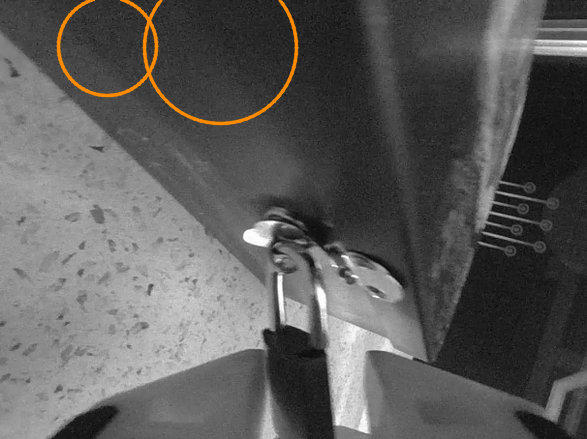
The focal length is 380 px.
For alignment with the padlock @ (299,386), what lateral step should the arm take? left by 0.3 cm
